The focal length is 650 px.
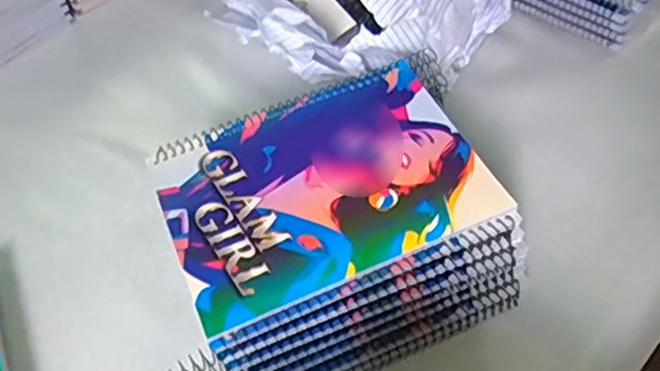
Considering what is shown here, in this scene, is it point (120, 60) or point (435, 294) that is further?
point (120, 60)

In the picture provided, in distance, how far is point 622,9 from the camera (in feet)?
1.81

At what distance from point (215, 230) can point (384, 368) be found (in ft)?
0.46

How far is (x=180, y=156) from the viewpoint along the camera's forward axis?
1.441ft

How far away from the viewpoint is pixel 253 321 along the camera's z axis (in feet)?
1.19

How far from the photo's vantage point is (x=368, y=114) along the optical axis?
1.471 feet

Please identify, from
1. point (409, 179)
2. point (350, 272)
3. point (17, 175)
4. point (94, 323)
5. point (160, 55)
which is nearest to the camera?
point (350, 272)

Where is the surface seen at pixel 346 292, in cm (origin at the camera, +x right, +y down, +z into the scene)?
(0.9, 6.1, 37.3)

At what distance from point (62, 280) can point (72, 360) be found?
0.07m

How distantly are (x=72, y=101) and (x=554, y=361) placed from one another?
485 millimetres

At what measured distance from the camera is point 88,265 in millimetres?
499

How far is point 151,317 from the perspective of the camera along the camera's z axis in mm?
465

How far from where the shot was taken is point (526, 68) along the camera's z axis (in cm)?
57.6

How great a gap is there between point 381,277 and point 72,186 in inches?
12.20

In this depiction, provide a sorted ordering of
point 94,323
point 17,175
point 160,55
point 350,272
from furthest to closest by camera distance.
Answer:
1. point 160,55
2. point 17,175
3. point 94,323
4. point 350,272

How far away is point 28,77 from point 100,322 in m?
0.32

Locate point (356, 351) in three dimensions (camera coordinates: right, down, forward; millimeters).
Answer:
(17, 103, 405)

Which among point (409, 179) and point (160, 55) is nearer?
point (409, 179)

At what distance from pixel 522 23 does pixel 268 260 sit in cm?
38.4

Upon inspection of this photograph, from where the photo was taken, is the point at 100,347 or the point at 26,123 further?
the point at 26,123

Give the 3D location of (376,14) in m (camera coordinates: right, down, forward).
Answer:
(0.037, -0.136, 0.518)

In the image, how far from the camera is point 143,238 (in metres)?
0.51

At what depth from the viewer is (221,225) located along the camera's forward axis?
402 millimetres
